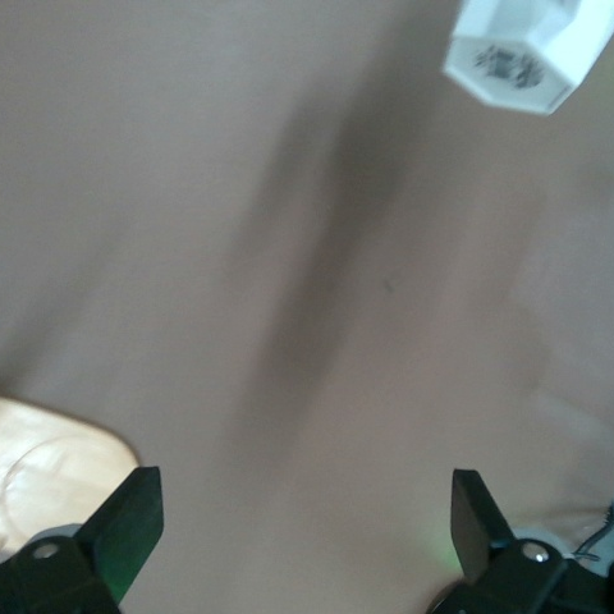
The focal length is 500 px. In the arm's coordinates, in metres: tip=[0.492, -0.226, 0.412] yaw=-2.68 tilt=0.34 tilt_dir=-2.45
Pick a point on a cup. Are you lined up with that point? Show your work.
Cup: pixel (532, 49)
Spot straight below the gripper: (209, 366)
Gap right in the picture ≈ 0.189 m
Gap up in the picture ≈ 0.232 m
Picture right, in the arm's axes = (cos(yaw), sin(yaw)) = (cos(-2.68), sin(-2.68)) = (-0.895, -0.445)
Picture up, in the arm's axes = (-sin(yaw), cos(yaw)) = (0.445, -0.895)
Move = gap right × picture right + gap up × picture up = 0.189 × (-0.895, -0.445) + 0.232 × (0.445, -0.895) = (-0.066, -0.292) m
New position = tip + move = (0.492, -0.226) + (-0.066, -0.292) = (0.426, -0.518) m
Distance to move = √((-0.066)² + (-0.292)²) = 0.299 m
Lined up (within 0.02 m)? 0.299 ≥ 0.02, so no
